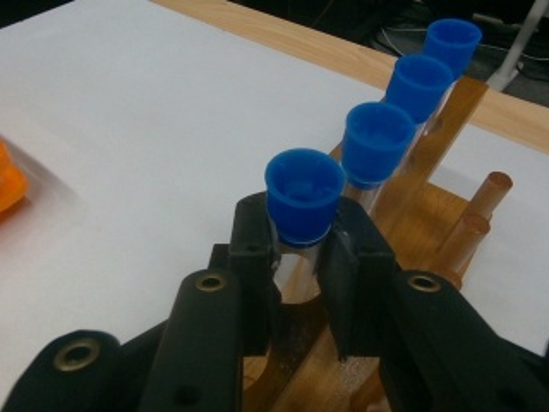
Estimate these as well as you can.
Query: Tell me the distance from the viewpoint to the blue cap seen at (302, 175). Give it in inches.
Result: Close to 3.2 inches.
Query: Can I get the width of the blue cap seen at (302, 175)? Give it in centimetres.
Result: It measures about 1.4 centimetres.
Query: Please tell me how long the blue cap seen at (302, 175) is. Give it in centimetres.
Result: 2.2 centimetres or so.
